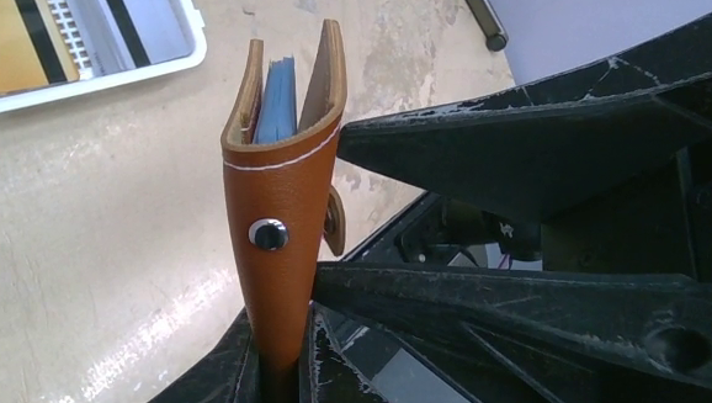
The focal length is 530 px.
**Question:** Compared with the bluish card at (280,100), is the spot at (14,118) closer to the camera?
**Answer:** no

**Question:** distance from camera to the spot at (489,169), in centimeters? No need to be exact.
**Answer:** roughly 16 cm

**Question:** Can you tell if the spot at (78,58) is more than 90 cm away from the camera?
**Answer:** no

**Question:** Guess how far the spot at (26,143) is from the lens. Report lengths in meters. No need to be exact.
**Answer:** roughly 0.35 m

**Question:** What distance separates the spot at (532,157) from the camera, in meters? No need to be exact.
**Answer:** roughly 0.15 m

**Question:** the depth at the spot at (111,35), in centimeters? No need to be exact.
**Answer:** roughly 37 cm

